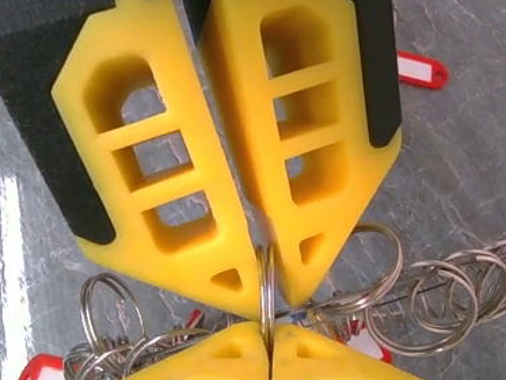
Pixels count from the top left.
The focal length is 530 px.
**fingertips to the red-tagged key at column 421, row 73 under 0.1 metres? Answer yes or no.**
no

